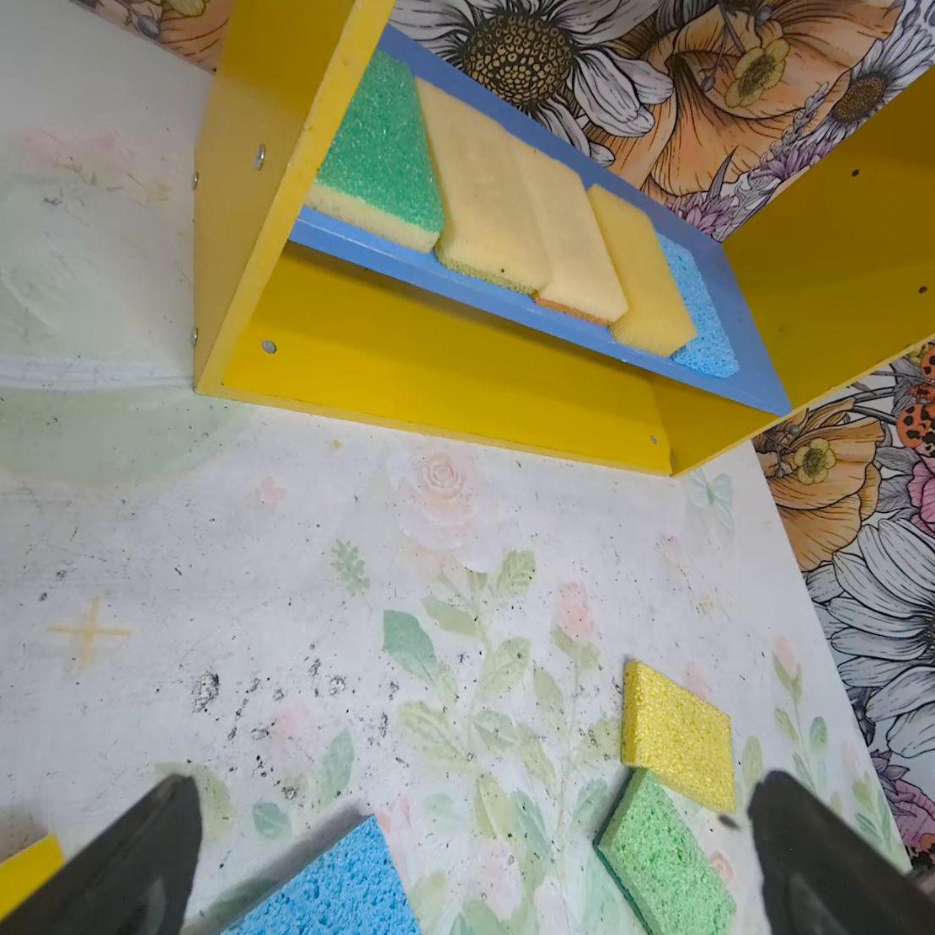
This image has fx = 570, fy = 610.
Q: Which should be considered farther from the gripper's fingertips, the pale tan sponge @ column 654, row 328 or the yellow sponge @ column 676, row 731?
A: the yellow sponge
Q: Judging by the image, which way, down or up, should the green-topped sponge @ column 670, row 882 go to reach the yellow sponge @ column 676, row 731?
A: up
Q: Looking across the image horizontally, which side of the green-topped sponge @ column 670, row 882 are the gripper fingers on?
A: left
